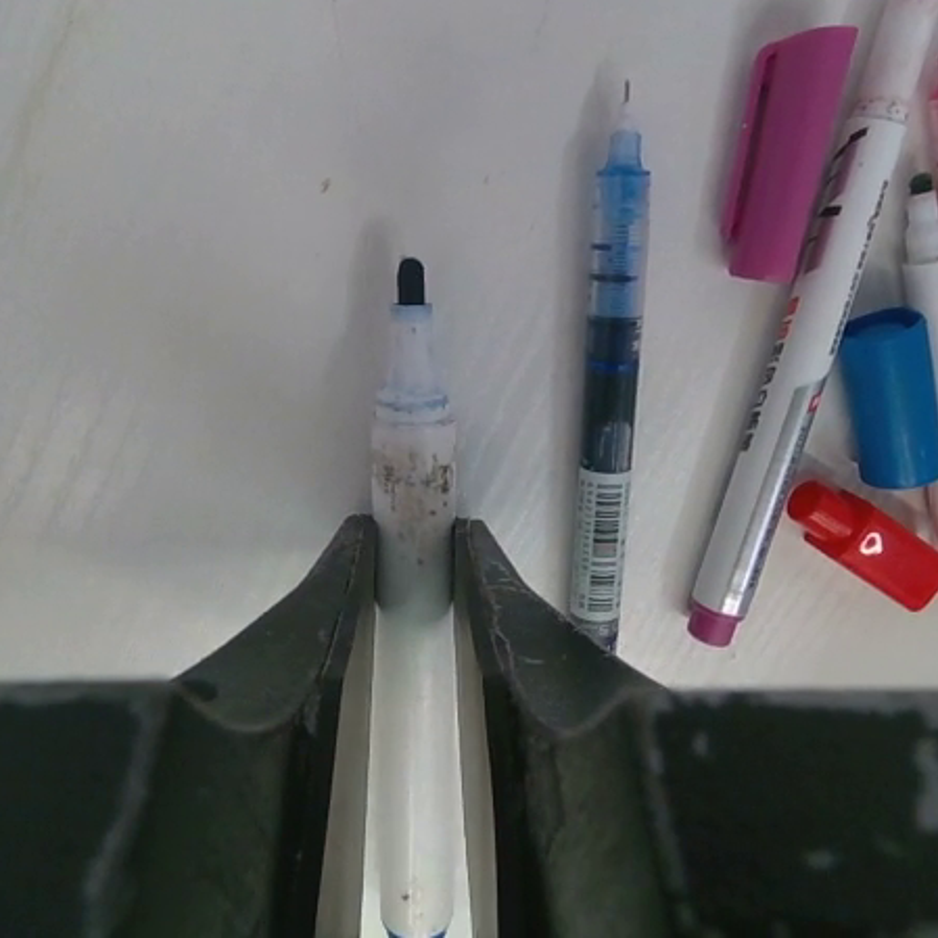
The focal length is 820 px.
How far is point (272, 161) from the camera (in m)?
0.133
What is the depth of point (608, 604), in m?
0.153
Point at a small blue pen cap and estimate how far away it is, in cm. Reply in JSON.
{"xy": [886, 343], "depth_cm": 14.3}
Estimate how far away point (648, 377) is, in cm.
15.0
